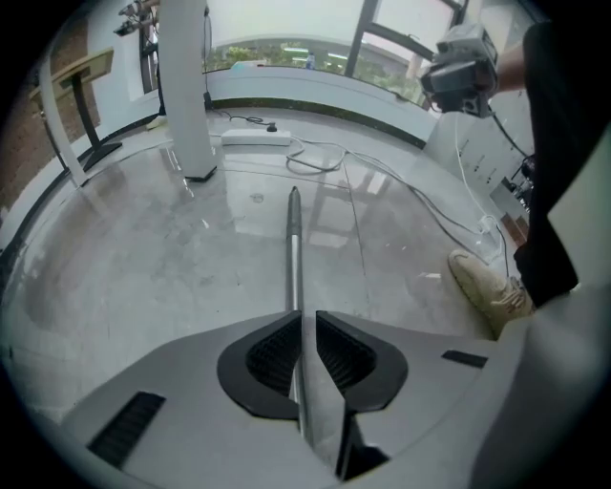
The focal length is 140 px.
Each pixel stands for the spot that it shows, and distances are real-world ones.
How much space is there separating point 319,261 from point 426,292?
187 mm

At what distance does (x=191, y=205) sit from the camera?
204 mm

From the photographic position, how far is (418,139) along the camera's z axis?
1037mm

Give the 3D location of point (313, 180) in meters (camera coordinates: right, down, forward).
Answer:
(0.015, -0.138, 0.300)

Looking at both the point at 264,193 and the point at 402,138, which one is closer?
the point at 264,193

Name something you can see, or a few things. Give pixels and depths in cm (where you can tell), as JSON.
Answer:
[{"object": "handle", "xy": [294, 249], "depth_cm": 18.1}, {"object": "pillar", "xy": [186, 87]}]

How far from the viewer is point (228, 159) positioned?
305 mm

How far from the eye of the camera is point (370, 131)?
891mm

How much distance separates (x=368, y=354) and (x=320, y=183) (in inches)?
11.88

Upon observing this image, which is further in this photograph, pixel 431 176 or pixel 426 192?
pixel 431 176

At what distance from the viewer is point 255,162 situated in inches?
12.19

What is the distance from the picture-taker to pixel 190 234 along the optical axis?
0.175m

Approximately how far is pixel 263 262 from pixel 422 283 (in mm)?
251

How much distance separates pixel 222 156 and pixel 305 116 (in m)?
0.841

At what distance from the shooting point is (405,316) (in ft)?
0.535

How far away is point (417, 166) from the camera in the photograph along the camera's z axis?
22.75 inches

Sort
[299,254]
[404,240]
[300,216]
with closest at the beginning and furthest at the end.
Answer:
[299,254]
[300,216]
[404,240]

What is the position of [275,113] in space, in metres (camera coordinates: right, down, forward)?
(-0.207, -0.861, 0.743)
